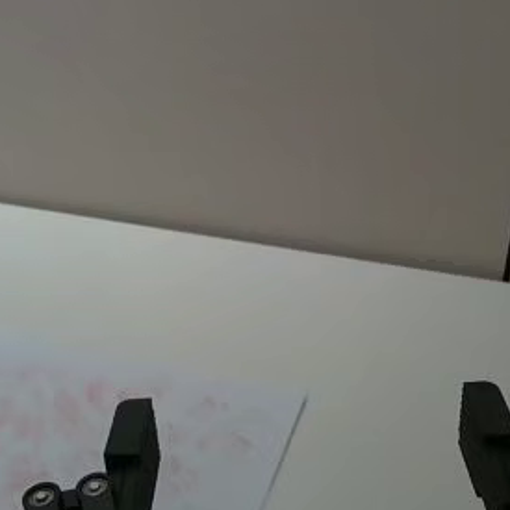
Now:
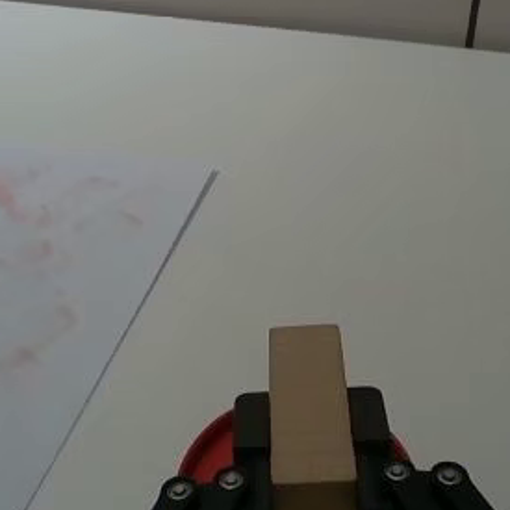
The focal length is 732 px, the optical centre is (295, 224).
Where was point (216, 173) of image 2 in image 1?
[306, 399]
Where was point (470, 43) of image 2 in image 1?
[507, 276]
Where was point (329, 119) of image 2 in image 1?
[394, 350]
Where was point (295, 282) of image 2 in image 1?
[377, 504]
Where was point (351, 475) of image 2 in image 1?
out of view
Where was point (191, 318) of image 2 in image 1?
out of view
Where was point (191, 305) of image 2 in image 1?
out of view
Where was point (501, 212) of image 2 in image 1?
out of view
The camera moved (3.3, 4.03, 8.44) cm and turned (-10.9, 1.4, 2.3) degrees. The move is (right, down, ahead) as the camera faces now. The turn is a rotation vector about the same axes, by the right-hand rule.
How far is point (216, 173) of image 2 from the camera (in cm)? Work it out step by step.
Same point in image 1: (306, 399)
Lens distortion: small
Without the rotation = (306, 399) rotated by (10.9, -1.4, -2.3) degrees = (292, 256)
Disparity in y = 256 - 173 = 83 px
Pixels from centre = 256 - 224 = 32 px
Depth = (focal length * move down - pixels from centre * move ahead) / disparity = (732 * 4.03 - 32 * 8.44) / 83 = (2949.96 - 270.08) / 83 = 2679.88 / 83 = 32.3 cm
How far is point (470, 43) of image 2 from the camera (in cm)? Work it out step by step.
Same point in image 1: (507, 276)
Lens distortion: small
Without the rotation = (507, 276) rotated by (10.9, -1.4, -2.3) degrees = (488, 128)
Disparity in y = 128 - 43 = 85 px
Pixels from centre = 128 - 224 = -96 px
Depth = (focal length * move down - pixels from centre * move ahead) / disparity = (732 * 4.03 - (-96) * 8.44) / 85 = (2949.96 - (-810.24)) / 85 = 3760.2 / 85 = 44.2 cm
